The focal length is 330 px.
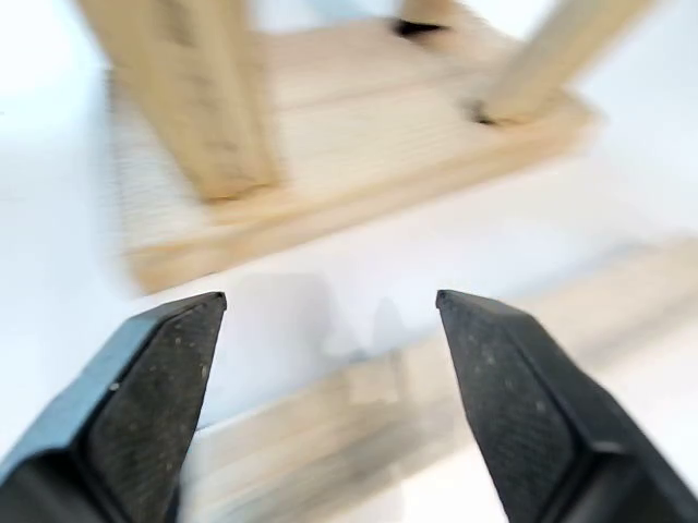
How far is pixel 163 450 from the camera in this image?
2.59 inches

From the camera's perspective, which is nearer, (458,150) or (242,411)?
(242,411)

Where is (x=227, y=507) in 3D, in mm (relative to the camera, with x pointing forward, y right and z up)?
(95, -33, -65)

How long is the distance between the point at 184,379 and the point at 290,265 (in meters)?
0.087

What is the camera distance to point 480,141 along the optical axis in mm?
177

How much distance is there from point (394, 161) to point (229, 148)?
0.080 meters

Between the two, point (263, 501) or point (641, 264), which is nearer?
point (263, 501)

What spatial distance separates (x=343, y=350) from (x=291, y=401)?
32mm

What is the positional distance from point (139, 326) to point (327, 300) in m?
0.087

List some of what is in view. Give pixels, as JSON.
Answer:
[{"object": "leaning leg", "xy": [187, 88]}]

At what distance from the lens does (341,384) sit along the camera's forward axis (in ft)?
0.382

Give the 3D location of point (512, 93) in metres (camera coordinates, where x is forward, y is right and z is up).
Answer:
(0.169, 0.087, 0.095)

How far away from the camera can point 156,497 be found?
6.3 centimetres

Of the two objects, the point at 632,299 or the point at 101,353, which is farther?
the point at 632,299

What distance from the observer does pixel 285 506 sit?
9.7 centimetres

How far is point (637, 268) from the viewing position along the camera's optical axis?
150 mm

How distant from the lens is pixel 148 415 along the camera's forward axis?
0.203ft

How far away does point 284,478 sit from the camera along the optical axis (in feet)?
0.328
